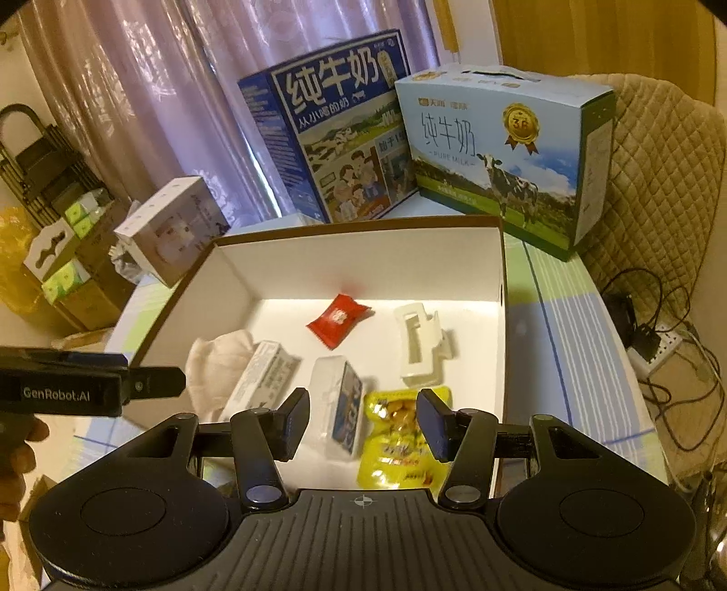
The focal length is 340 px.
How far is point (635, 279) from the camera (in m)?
0.550
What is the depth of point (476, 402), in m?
0.299
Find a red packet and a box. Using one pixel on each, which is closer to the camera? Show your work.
Red packet: pixel (331, 327), depth ≈ 38.4 cm
Box: pixel (513, 144), depth ≈ 32.3 cm
Depths: 32.3 < 38.4
Answer: box
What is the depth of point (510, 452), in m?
0.085
